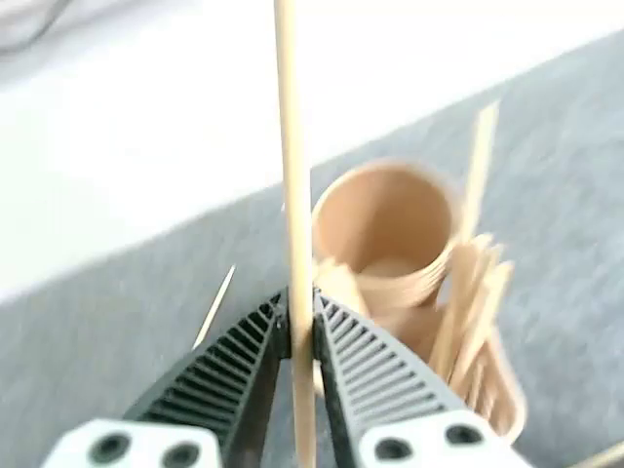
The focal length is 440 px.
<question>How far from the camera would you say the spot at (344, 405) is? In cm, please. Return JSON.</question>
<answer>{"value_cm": 8.5}</answer>
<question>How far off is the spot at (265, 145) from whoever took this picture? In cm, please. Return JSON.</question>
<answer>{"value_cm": 49.2}</answer>
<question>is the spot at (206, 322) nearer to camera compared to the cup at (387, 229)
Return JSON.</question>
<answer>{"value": false}</answer>
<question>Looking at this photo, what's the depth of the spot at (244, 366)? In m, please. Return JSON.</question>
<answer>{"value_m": 0.101}</answer>
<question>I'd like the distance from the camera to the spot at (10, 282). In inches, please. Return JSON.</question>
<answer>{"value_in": 19.5}</answer>
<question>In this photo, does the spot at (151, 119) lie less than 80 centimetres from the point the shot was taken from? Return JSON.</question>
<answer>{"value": true}</answer>
